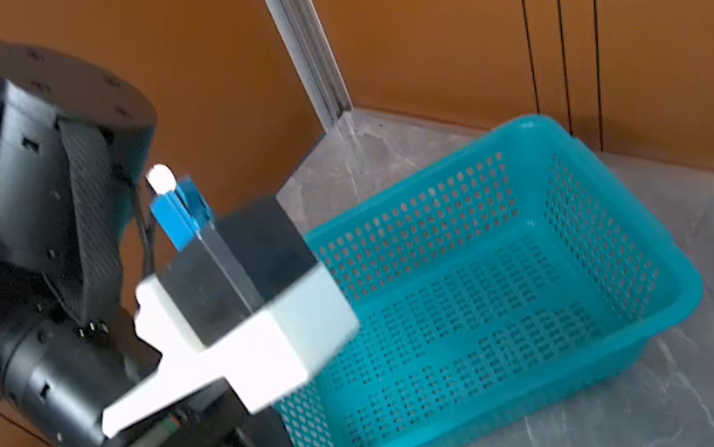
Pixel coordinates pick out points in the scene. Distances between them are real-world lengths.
From pixel (40, 219) to pixel (615, 277) it is 48.4 centimeters.
In camera coordinates, pixel (629, 206) has a depth of 51.2 centimeters.
The distance from pixel (629, 206) to pixel (606, 82) is 19.8 centimeters.
Of pixel (40, 219) and pixel (615, 277), the one farther from the camera is pixel (615, 277).
